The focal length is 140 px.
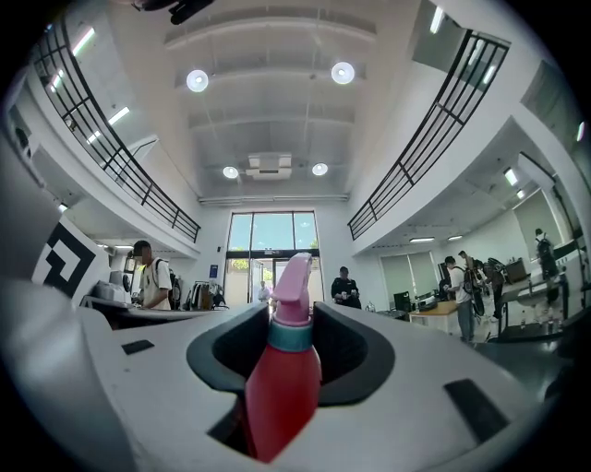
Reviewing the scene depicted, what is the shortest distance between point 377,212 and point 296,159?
9.429 feet

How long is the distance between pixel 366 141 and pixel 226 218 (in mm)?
4689

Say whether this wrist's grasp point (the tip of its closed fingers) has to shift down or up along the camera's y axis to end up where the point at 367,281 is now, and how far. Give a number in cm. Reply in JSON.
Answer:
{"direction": "down", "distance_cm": 133.6}

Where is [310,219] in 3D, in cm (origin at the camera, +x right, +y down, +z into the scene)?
(55.5, -51.1, 464.7)

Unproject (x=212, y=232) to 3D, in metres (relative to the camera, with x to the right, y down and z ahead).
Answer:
(-2.623, -0.073, 4.129)

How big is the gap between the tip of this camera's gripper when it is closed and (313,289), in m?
4.054

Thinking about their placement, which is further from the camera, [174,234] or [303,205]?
[303,205]

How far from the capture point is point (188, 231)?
369.1cm

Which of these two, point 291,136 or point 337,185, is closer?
point 291,136

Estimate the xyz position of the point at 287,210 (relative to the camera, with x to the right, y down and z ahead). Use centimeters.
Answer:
(-22.5, -83.2, 469.1)

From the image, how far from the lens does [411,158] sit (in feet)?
6.053

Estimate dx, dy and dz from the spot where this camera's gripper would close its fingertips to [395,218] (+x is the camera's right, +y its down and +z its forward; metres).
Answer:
(1.944, -0.379, 2.207)

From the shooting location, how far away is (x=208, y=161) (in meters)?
3.798

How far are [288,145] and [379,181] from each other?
2.672 metres

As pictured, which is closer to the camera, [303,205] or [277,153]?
[277,153]

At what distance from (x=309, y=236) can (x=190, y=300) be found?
12.767 ft

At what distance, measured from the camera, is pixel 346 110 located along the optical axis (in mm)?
2754

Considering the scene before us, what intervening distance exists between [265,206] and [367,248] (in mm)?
3381

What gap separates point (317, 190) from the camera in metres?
4.686

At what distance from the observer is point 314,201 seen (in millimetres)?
4689

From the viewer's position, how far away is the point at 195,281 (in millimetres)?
3491

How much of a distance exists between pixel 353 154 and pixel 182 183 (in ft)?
17.193

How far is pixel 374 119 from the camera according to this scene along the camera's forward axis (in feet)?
7.867

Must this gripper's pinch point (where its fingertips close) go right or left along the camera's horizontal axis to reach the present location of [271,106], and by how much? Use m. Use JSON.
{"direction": "left", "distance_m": 0.558}

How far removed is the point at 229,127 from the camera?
2986 millimetres
